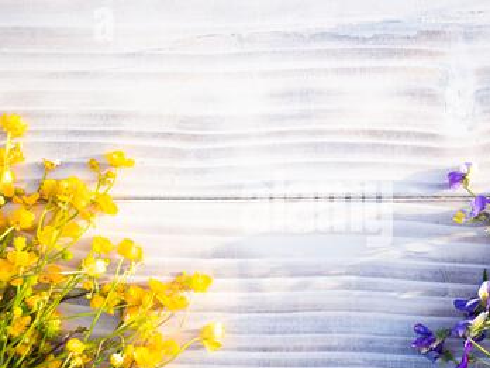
**Question:** So how long's the yellow flower at (168, 296)?
**Answer:** 25 mm

**Question:** what is distance of the yellow flower at (168, 296) to the camera
**Answer:** 642 mm

